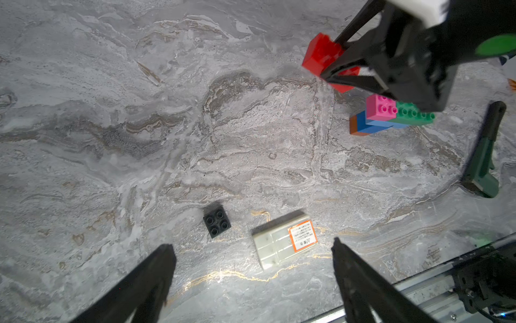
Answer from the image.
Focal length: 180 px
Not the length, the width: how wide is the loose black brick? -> approx. 3.1 cm
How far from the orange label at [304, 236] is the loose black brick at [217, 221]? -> approx. 13.7 cm
